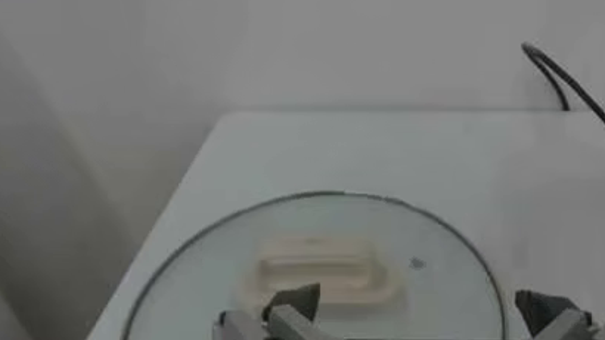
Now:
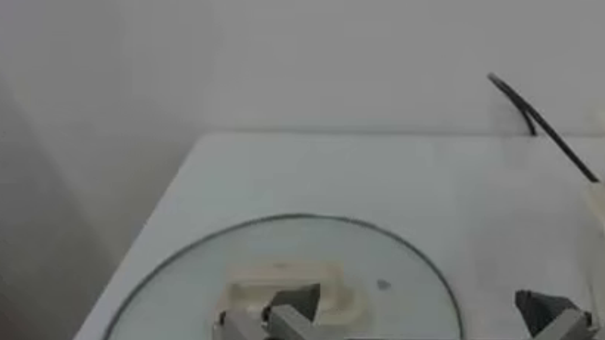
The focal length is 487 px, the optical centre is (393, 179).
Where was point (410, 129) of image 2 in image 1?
[438, 105]
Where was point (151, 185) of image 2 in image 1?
[173, 166]
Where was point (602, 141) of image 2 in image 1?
out of view
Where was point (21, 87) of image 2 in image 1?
[41, 66]
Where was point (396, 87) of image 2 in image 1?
[423, 62]
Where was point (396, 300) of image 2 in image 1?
[431, 278]
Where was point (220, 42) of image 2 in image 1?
[242, 15]
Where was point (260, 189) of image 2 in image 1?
[285, 167]
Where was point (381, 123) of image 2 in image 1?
[408, 99]
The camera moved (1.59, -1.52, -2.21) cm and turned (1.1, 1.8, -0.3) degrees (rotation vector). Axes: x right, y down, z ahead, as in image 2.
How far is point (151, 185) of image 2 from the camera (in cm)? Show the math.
In image 1: (173, 166)
Lens distortion: small
Without the rotation = (173, 166) rotated by (-1.1, -1.8, 0.3) degrees = (154, 174)
Shift in y = 174 − 185 = -11 px
Pixels from centre = 174 − 179 = -5 px
Depth = (focal length × move down − pixels from centre × move ahead) / shift = (487 × (-1.52) − (-5) × (-2.21)) / (-11) = (-740.24 − 11.05) / (-11) = -751.29 / (-11) = 68.3 cm
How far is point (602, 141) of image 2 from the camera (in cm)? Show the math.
In image 1: out of view, so can't triangulate
Depth ≈ 67.5 cm
